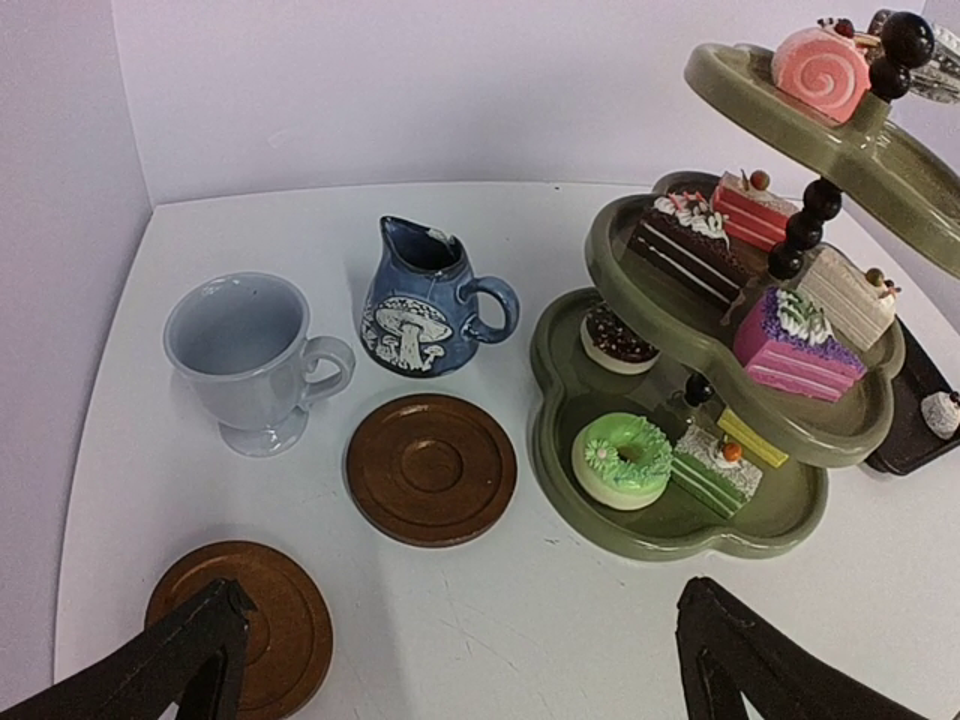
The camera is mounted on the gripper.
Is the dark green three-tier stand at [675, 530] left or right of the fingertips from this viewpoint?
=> Right.
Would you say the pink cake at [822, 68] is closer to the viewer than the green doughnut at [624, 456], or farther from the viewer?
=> Closer.
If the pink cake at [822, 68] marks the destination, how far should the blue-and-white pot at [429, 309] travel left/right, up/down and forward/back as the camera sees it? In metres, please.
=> 0.226 m to the right / 0.132 m up / 0.137 m back.
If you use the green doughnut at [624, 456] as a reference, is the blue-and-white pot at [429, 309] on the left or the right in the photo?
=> Left.
